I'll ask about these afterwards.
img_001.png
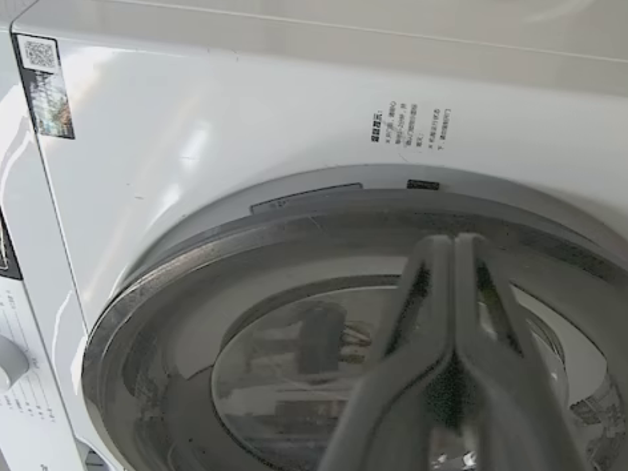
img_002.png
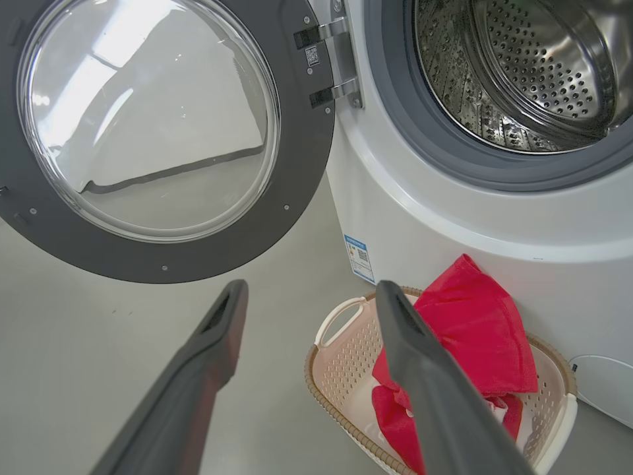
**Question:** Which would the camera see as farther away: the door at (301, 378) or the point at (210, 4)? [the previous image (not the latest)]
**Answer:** The more distant is the door at (301, 378).

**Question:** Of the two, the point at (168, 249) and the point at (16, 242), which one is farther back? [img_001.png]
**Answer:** The point at (16, 242).

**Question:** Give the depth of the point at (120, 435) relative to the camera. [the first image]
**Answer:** I'd say 54.3 centimeters.

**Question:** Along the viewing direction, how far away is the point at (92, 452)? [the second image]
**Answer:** About 54.5 centimeters.

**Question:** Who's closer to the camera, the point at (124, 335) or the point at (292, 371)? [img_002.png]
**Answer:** The point at (292, 371) is in front.

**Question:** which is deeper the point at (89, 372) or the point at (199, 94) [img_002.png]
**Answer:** The point at (89, 372) lies farther out.

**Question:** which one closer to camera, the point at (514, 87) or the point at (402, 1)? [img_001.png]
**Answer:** It looks like the point at (514, 87) is nearer.

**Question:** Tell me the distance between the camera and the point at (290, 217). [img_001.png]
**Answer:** It's about 39.0 centimeters away.

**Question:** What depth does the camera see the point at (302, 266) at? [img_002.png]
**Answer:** Its depth is about 83.4 centimeters.

